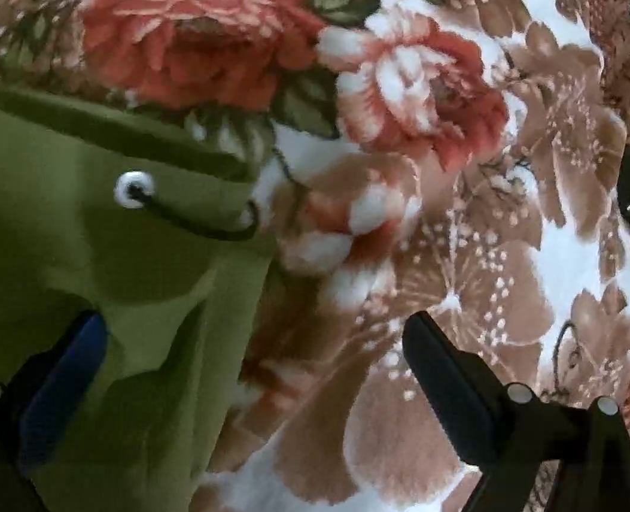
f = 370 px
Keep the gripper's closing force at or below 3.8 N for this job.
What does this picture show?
A green fabric item with a metal eyelet and a dark cord lies on a flowered cloth in red, brown and white, with dark gripper fingers at the lower edges.
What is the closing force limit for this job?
3.8 N
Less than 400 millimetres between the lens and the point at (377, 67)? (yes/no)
yes
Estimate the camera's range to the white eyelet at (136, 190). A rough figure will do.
I'd estimate 122 millimetres.
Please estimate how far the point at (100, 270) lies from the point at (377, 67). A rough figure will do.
Around 176 millimetres, point to point.
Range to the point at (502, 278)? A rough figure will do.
It's 195 millimetres away.
